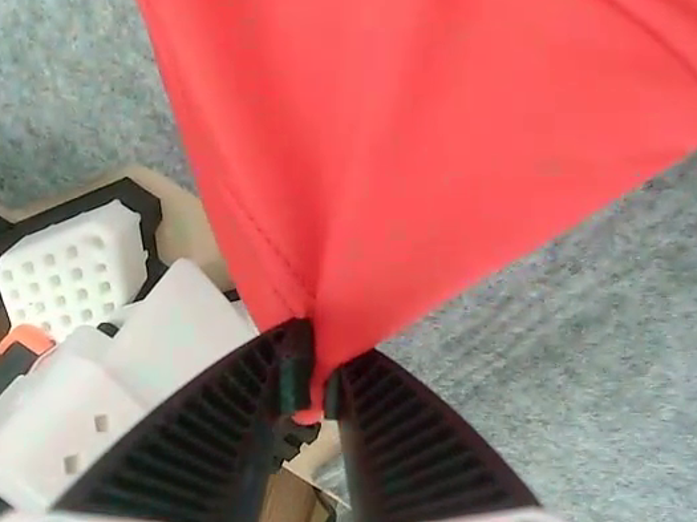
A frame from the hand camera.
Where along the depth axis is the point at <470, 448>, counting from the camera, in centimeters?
Roughly 9.5cm
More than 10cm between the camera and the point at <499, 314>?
Yes
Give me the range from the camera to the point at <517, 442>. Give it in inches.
Roughly 8.6in
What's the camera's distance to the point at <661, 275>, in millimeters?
Roughly 169mm
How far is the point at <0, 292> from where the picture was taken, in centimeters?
Roughly 23.8cm
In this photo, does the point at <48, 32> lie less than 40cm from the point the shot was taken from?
Yes
